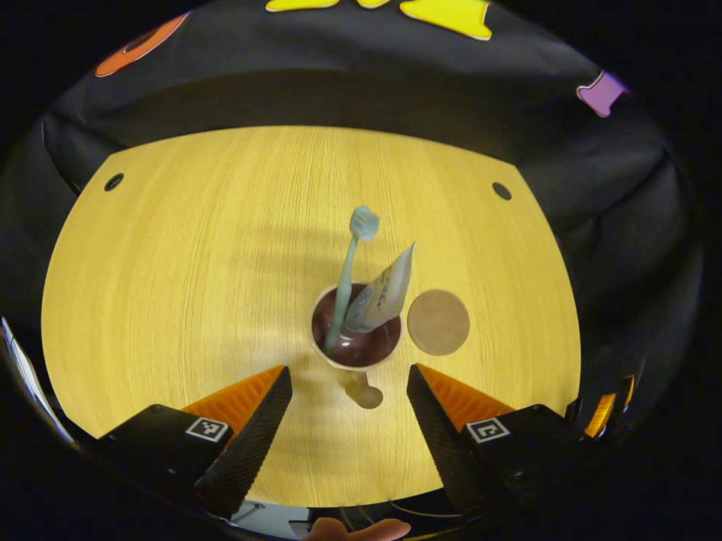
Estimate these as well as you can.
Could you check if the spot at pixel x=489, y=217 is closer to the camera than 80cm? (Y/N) Y.
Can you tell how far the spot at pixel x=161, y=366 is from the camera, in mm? Roughly 187mm.
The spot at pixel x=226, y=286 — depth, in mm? Looks like 247mm.
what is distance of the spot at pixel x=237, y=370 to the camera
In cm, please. About 21.3cm from the camera.
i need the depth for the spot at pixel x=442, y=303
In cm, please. The spot at pixel x=442, y=303 sits about 29.6cm away.
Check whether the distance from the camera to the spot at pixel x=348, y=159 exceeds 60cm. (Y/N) N.
